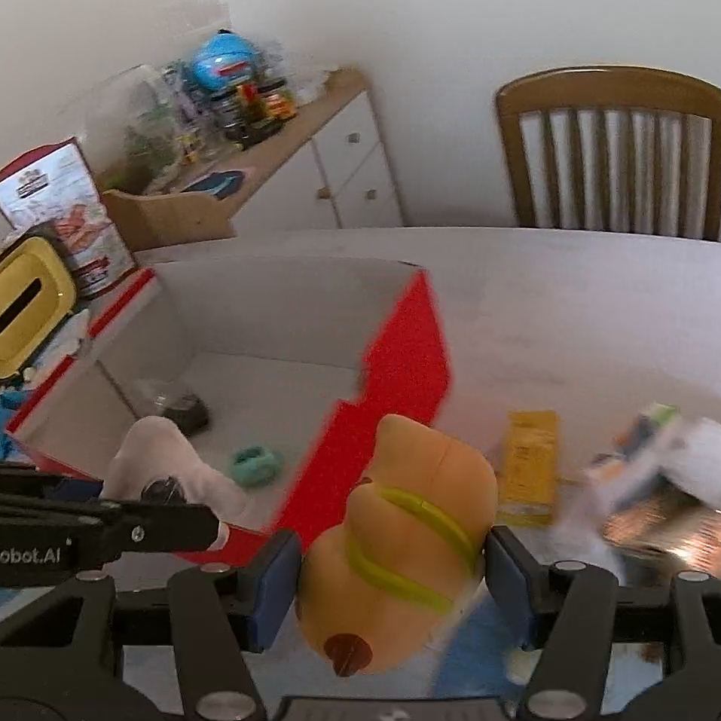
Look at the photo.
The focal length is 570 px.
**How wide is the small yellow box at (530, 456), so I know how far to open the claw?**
I'd estimate 3.2 cm.

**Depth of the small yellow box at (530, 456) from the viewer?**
Its depth is about 33.5 cm.

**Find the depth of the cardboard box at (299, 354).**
I'd say 48.5 cm.

